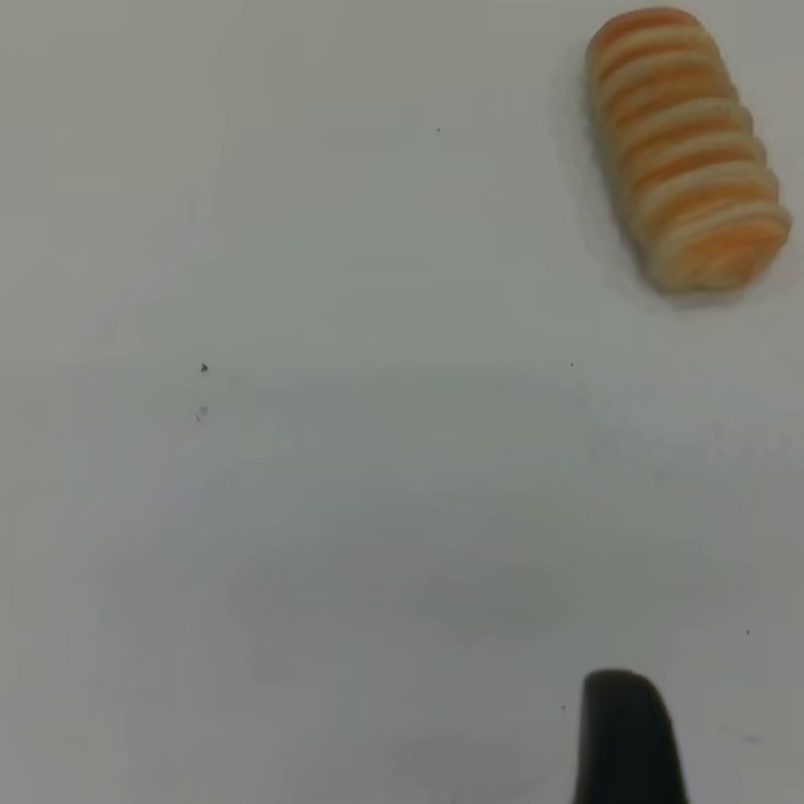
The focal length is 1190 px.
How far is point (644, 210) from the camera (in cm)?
51.6
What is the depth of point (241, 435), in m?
0.494
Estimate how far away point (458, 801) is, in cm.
41.7
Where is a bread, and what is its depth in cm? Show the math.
Position in the image: (687, 149)
Edge pixels: (606, 178), (751, 125)
Apparent size = √((751 − 606)² + (178 − 125)²) = 154 px
Actual size ≈ 6.5 cm
Depth = focal length × actual size / apparent size = 1190 × 6.5 / 154 = 50.2 cm
